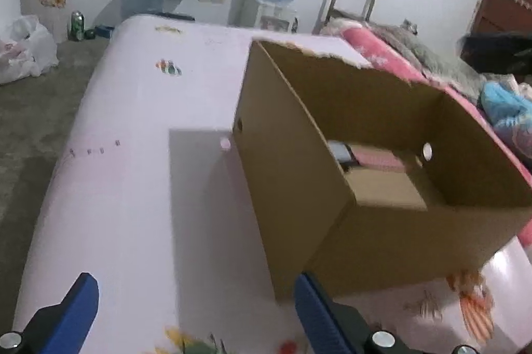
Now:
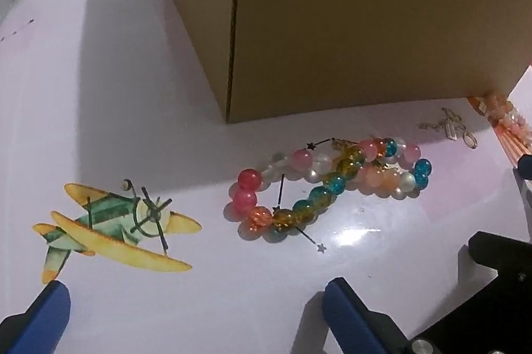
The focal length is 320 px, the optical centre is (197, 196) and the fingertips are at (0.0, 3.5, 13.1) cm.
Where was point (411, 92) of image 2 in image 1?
[405, 280]
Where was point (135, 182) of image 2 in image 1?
[216, 336]
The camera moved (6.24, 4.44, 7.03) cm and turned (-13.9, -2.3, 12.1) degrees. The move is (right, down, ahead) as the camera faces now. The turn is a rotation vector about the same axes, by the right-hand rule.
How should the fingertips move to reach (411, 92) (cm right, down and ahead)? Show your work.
Same point in image 1: (405, 280)
Lens distortion: too large to triangulate
Estimated depth ≈ 16.1 cm
Right of the camera ≈ 13.5 cm
Down from the camera ≈ -6.6 cm
Offset = (right, down, depth) - fingertips = (13.5, -6.6, 16.1) - (0.0, 3.5, 13.1) = (13.5, -10.1, 3.0) cm
Between the fingers? no
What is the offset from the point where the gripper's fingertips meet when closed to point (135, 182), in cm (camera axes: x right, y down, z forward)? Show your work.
Same point in image 1: (216, 336)
Lens distortion: small
Without the rotation = (216, 336) rotated by (13.9, 2.3, -12.1) degrees = (246, 244)
Shift in x = 246 - 135 = 111 px
Pixels from centre = 246 - 197 = 49 px
Depth = (focal length × move right - pixels from centre × move ahead) / shift = (320 × 6.24 - 49 × 7.03) / 111 = (1996.8 - 344.47) / 111 = 1652.33 / 111 = 14.9 cm
Right of the camera = (x - centre x) × depth / focal length = (135 - 197) × 14.9 / 320 = -2.9 cm
Down from the camera = (y - centre y) × depth / focal length = (182 - 196) × 14.9 / 320 = -0.7 cm
Offset = (right, down, depth) - fingertips = (-2.9, -0.7, 14.9) - (0.0, 3.5, 13.1) = (-2.9, -4.2, 1.8) cm
Between the fingers? no
